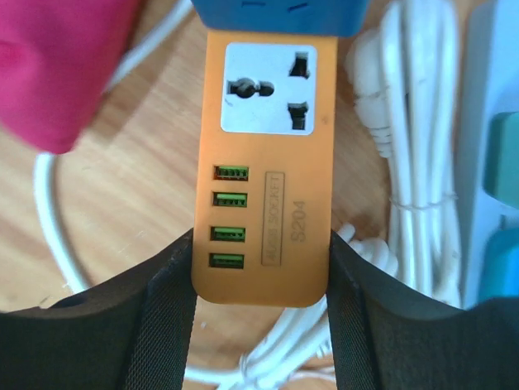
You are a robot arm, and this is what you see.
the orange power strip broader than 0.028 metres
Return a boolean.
true
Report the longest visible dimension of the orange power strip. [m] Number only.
0.093
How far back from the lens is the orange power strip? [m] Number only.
0.122
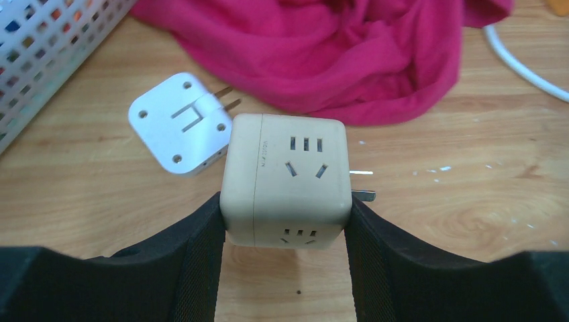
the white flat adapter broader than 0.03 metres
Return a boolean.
true
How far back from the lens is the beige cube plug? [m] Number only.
0.123
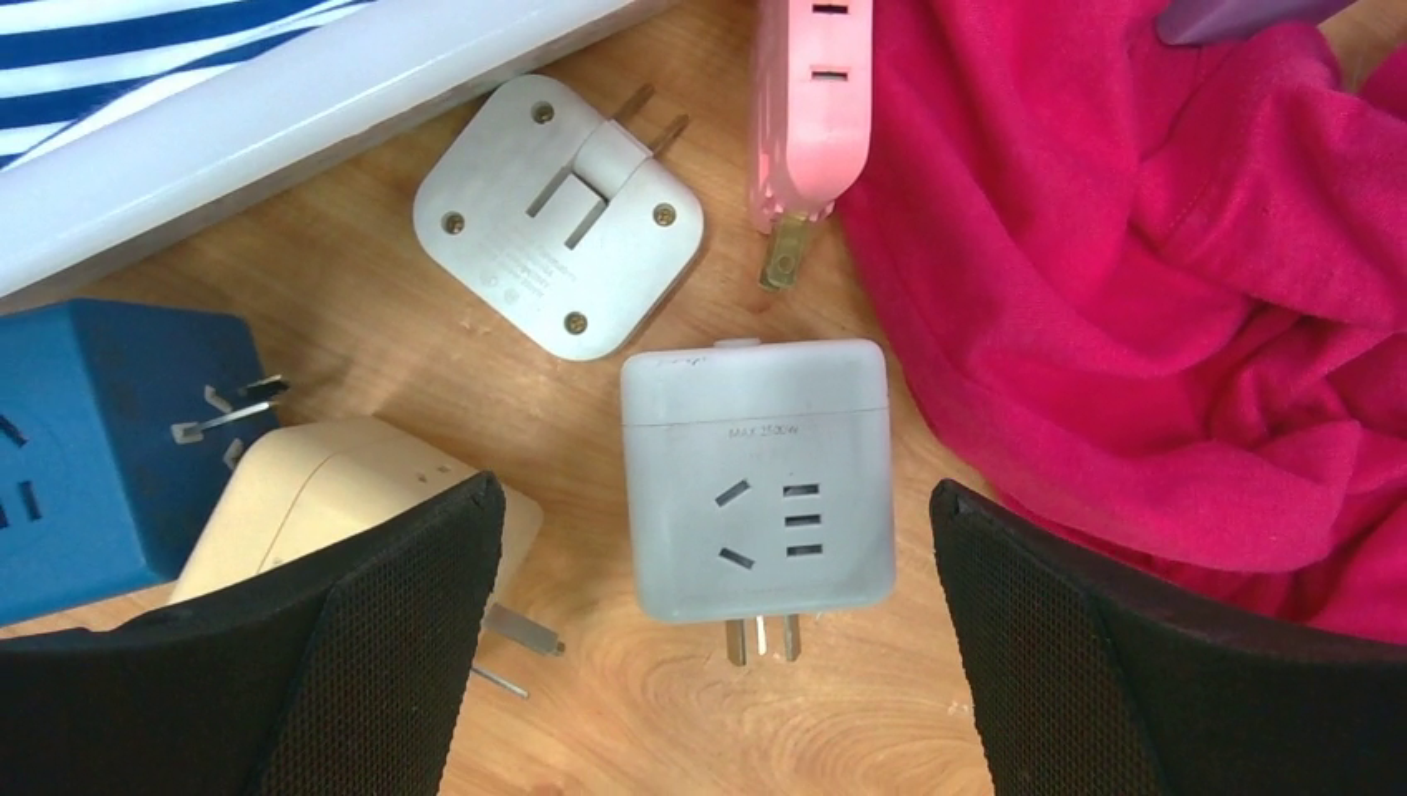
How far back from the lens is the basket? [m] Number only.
0.094
